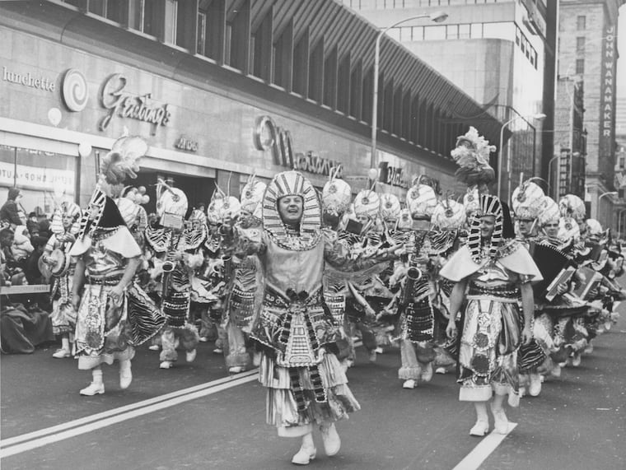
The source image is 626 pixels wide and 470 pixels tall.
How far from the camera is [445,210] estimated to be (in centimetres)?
1146

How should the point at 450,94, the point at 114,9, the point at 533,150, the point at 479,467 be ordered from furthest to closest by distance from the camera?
the point at 533,150 → the point at 450,94 → the point at 114,9 → the point at 479,467

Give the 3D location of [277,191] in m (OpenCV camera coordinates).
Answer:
(-0.26, -0.31, 6.70)

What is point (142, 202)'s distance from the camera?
12273 mm

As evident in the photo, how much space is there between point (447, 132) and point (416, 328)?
40948 millimetres

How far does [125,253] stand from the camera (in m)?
8.75

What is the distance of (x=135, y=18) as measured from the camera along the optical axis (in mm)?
21094

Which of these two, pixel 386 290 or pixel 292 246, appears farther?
pixel 386 290

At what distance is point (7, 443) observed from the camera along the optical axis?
700 centimetres

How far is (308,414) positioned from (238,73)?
20.3 metres

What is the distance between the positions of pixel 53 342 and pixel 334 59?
22.0m

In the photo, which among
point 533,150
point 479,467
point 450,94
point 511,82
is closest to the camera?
point 479,467

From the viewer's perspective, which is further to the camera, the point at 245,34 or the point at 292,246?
the point at 245,34

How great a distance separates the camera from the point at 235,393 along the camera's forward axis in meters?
9.33

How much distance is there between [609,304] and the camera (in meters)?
14.8

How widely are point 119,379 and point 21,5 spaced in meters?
9.81

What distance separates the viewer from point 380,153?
1583 inches

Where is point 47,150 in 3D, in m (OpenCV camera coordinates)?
(-5.21, -1.66, 18.41)

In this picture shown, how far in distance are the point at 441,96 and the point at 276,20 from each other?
69.1 ft

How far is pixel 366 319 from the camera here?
11352 millimetres

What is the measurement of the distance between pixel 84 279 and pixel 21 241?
4.92 m

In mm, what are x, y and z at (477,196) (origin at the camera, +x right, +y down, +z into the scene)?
(1383, -326, 7895)

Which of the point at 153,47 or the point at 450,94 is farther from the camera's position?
the point at 450,94
